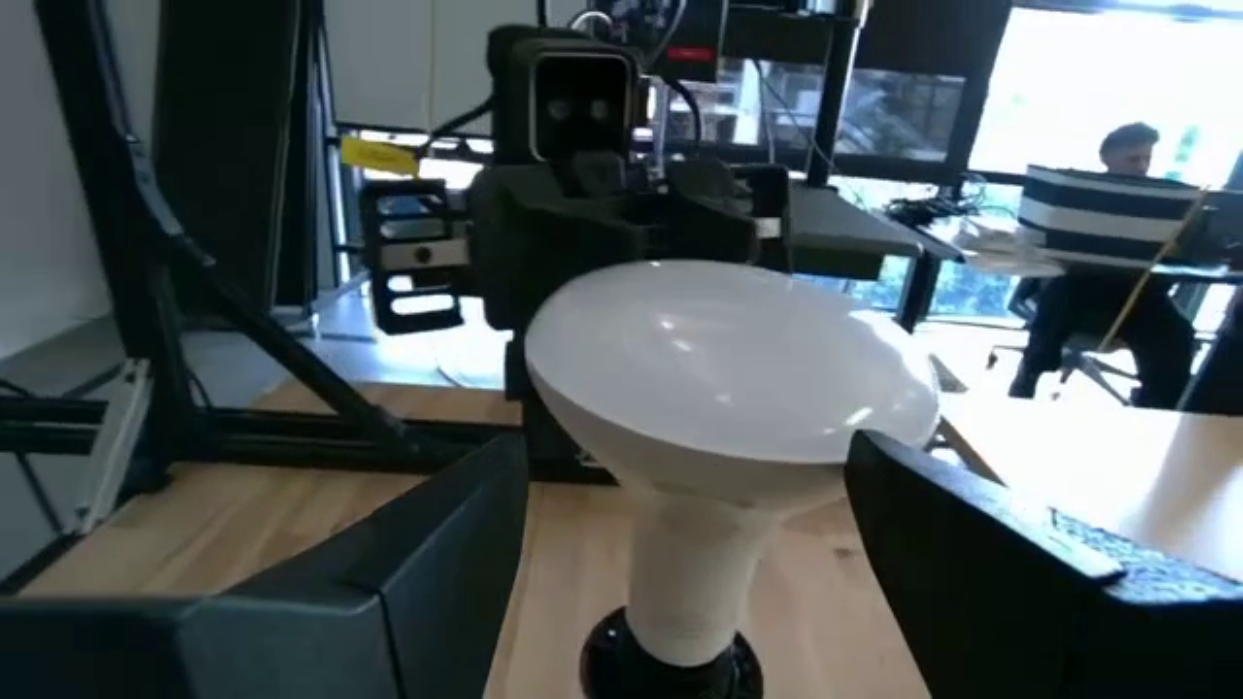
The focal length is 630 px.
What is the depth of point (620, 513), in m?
0.578
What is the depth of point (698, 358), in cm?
13.9
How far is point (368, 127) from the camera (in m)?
2.586
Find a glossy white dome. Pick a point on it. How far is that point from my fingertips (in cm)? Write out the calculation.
Where the fingertips would meet: at (693, 459), depth ≈ 10.9 cm
Glossy white dome: at (723, 358), depth ≈ 13.9 cm
Ahead = object depth − fingertip depth = 13.9 − 10.9 = 3.0 cm
Right of the fingertips ≈ 1.0 cm
Down from the fingertips ≈ -1.7 cm
Straight-line distance = √(ahead² + right² + down²) = √(3.0² + 1.0² + (-1.7)²) = 3.6 cm
